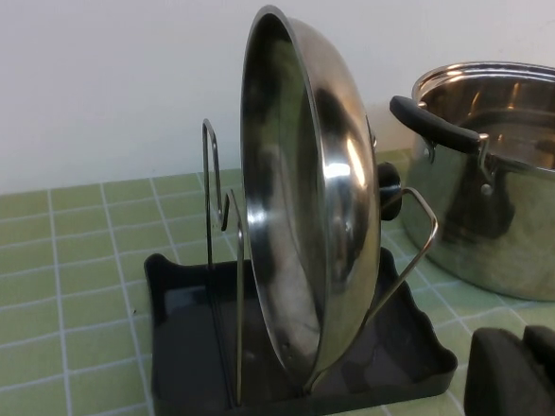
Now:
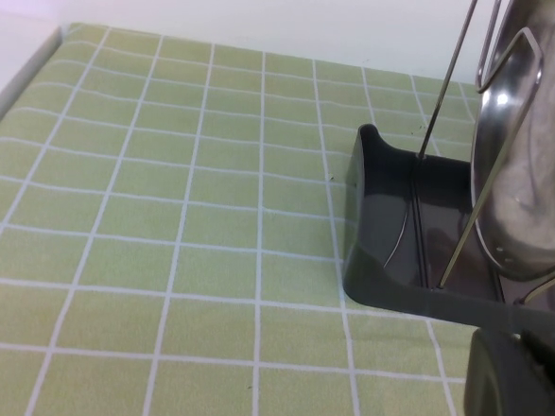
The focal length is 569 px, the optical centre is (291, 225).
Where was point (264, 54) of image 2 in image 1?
[49, 192]
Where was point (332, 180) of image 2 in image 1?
[135, 313]
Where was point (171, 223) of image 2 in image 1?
out of view
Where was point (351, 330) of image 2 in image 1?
out of view
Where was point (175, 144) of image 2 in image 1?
out of view
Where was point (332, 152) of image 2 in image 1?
[132, 282]
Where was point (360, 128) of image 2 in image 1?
[146, 261]
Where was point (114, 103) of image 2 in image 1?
out of view
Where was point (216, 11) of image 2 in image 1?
out of view
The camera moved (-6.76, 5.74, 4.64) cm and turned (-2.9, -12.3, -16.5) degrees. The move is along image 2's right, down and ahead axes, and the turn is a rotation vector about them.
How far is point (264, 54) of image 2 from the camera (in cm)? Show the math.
Match in image 1: (49, 192)
Lens distortion: small
With the camera's turn undone = (49, 192) rotated by (2.9, 12.3, 16.5) degrees = (202, 119)
Parallax in y = 119 - 54 = 65 px
Pixels from centre = 119 - 225 = -106 px
Depth = (focal length * move down - pixels from centre * move ahead) / parallax = (569 * 5.74 - (-106) * 4.64) / 65 = (3266.06 - (-491.84)) / 65 = 3757.9 / 65 = 57.8 cm
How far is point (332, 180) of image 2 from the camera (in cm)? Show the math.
Match in image 1: (135, 313)
Lens distortion: small
With the camera's turn undone = (135, 313) rotated by (2.9, 12.3, 16.5) degrees = (246, 253)
Parallax in x = 246 - 332 = -86 px
Pixels from centre = 246 - 291 = -45 px
Depth = (focal length * move right - pixels from centre * move ahead) / parallax = (569 * (-6.76) - (-45) * 4.64) / (-86) = (-3846.44 - (-208.8)) / (-86) = -3637.64 / (-86) = 42.3 cm
